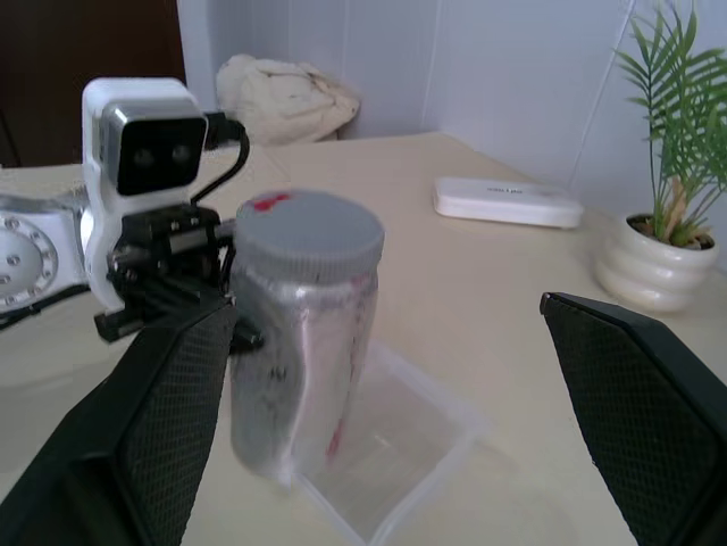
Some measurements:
Now find how far point (130, 256) is from point (368, 224). [cm] Roughly is fine.
about 12 cm
Under 40 cm from the camera, point (368, 224)? Return a boolean.
true
the depth at point (356, 104), in cm? Roughly is fine.
about 121 cm
Which is more close to camera, point (130, 256) or point (648, 338)?
point (648, 338)
please estimate depth for point (609, 468)
[cm] Roughly is fine.
about 8 cm
Which one is closer to the lens, point (686, 493) or point (596, 262), in this image?
point (686, 493)
Checking: how far is point (356, 104) from point (648, 338), in cm? Roughly is fine.
about 124 cm
